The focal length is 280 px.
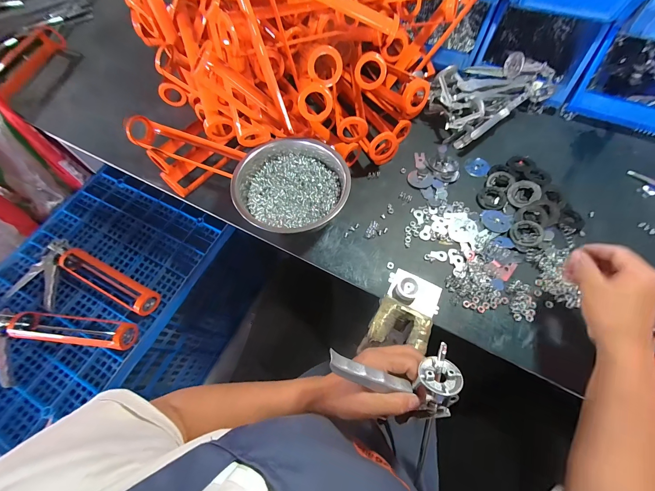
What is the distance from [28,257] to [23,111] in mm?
345

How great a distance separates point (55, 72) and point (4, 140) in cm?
21.6

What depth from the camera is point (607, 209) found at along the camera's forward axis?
50.1cm

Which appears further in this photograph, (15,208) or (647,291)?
(15,208)

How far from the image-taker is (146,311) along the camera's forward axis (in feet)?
1.989

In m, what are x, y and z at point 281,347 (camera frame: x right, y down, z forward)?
(-0.113, 0.252, 0.688)

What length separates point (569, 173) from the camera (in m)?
0.535

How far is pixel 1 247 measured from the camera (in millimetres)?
715

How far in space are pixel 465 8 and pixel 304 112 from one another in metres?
0.381

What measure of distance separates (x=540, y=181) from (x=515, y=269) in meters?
0.181

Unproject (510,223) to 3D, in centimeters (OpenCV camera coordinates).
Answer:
(31.4, -3.7, 47.8)

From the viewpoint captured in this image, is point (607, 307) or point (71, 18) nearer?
point (607, 307)

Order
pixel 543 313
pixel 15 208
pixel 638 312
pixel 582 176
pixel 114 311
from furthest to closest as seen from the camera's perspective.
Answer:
1. pixel 15 208
2. pixel 114 311
3. pixel 582 176
4. pixel 543 313
5. pixel 638 312

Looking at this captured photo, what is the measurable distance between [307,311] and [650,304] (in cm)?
56.7

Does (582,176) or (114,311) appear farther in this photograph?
(114,311)

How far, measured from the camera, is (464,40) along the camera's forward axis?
2.012 feet

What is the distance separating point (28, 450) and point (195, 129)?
55.5cm

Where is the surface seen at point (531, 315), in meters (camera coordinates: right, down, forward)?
(0.305, 0.105, 0.418)

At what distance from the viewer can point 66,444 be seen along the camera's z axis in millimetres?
200

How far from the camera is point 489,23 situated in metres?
0.574

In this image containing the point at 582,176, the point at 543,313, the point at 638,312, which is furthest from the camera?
the point at 582,176

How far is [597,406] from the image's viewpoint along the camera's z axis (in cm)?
28.9

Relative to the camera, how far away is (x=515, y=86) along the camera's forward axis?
57.3 cm
